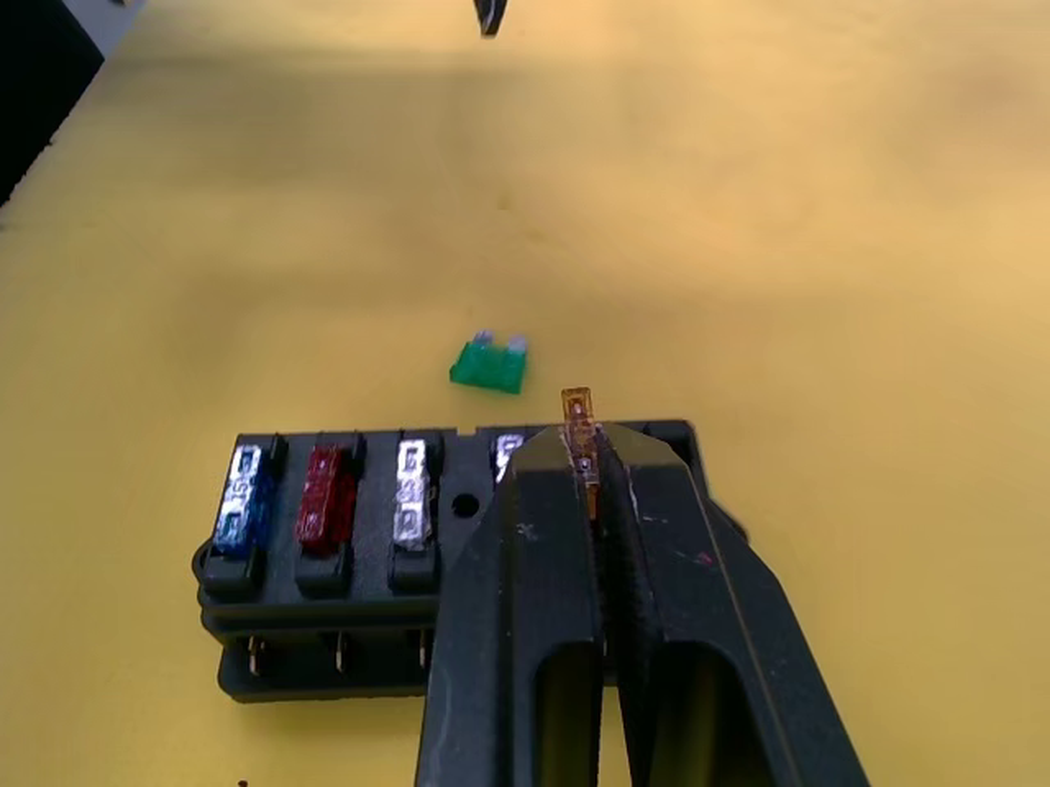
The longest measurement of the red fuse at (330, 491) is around 19 millimetres.
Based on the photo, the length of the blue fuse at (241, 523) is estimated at 21 millimetres.
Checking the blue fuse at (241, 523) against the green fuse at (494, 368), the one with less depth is the blue fuse.
